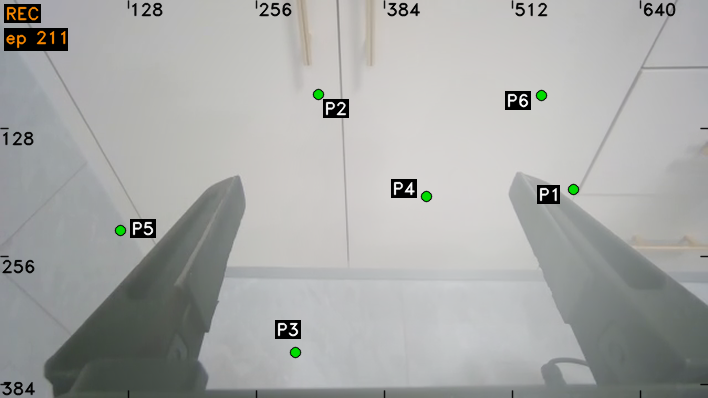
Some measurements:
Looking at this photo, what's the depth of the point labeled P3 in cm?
74.9 centimetres
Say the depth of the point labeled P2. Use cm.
51.4 centimetres
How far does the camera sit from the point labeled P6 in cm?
50.8 centimetres
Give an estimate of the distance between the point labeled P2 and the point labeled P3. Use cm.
52.5 centimetres
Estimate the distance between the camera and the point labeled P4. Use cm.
63.4 centimetres
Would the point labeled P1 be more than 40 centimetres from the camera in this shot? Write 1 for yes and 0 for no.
1
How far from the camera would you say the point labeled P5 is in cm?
67.8 centimetres
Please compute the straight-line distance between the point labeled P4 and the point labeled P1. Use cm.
25.2 centimetres
